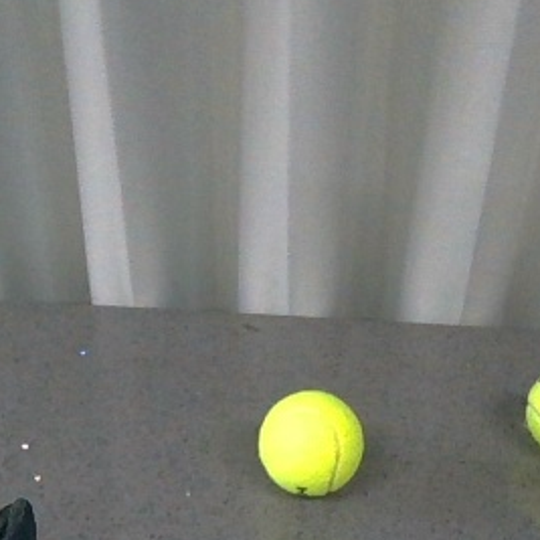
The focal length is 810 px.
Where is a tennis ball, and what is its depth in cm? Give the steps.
Position in the image: (312, 435)
Endpoints: (311, 391), (311, 496)
Span in the image = 496 - 391 = 105 px
Actual span ≈ 6.6 cm
Depth = focal length × actual span / span in the image = 810 × 6.6 / 105 = 50.9 cm
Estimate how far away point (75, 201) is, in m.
0.705
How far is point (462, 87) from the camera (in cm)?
62.4
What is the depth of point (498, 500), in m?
0.537
